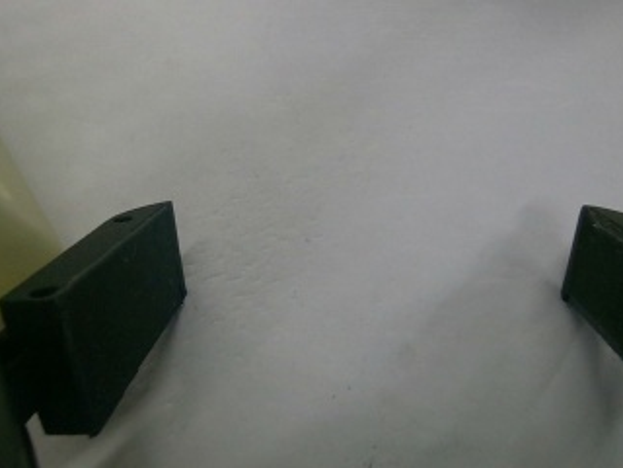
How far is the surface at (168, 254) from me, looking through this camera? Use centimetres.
8.2cm
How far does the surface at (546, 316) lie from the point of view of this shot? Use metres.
0.090m
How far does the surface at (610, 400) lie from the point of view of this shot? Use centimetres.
8.2cm
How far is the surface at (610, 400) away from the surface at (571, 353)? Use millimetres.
11mm
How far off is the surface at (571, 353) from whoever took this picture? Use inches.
3.4in
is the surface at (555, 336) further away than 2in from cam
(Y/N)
Y
